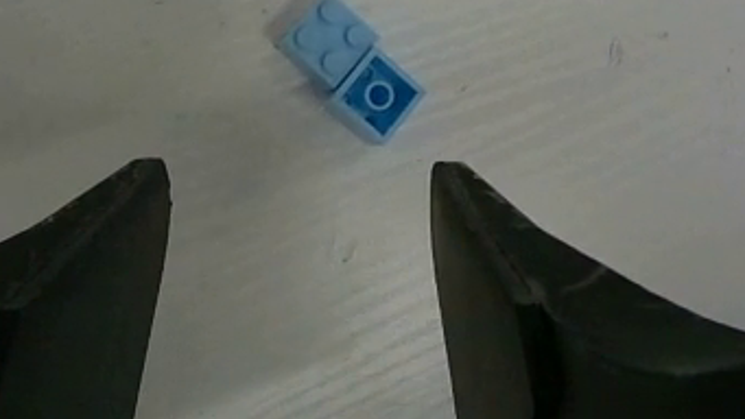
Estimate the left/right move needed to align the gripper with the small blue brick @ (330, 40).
Right: 0.3 centimeters.

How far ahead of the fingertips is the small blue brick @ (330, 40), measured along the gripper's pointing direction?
4.7 centimeters.

